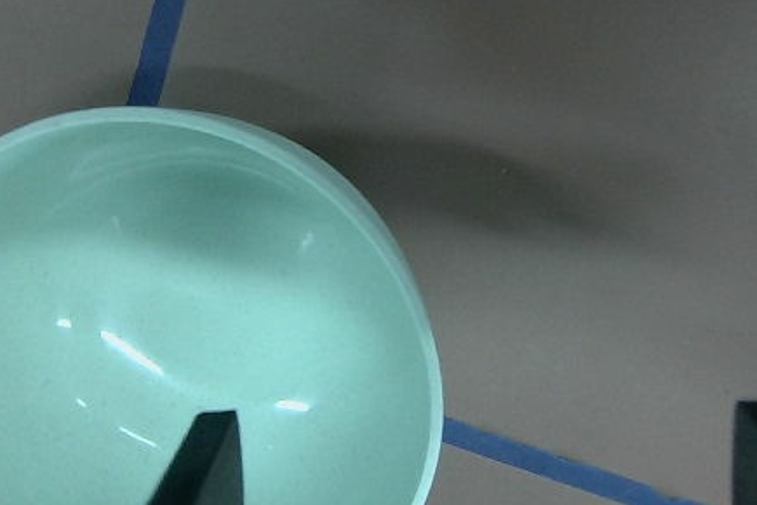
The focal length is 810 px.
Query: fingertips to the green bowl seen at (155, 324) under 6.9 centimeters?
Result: No
